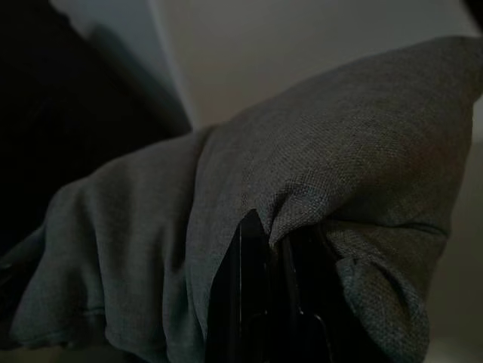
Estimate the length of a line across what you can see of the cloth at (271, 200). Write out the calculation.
Real size ~ 19.5 cm
Opposite edges: (53, 200), (453, 200)
Apparent size = 453 - 53 = 400 px
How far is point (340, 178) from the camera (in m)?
0.086
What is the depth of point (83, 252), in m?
0.156
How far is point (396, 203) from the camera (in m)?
0.101
